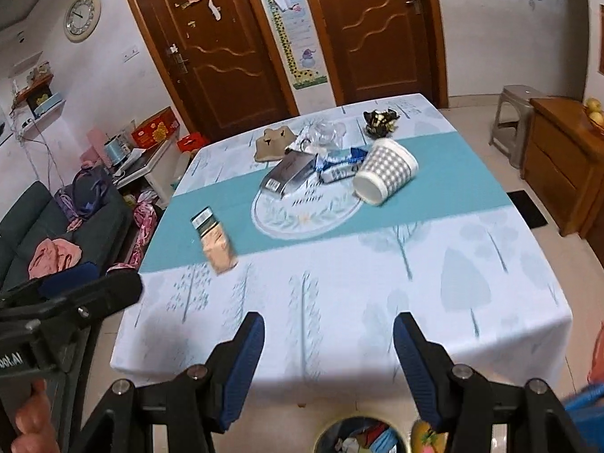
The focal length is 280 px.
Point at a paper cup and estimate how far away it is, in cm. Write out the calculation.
Position in the image: (389, 167)
Opposite edges: (364, 161), (402, 186)
Span in the image = √((402 - 364)² + (186 - 161)²) = 45 px
True span ≈ 6.4 cm
Depth = focal length · true span / span in the image = 280 · 6.4 / 45 = 39.8 cm
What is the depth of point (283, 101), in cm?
202.1
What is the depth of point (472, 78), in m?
1.749
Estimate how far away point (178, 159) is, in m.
1.880
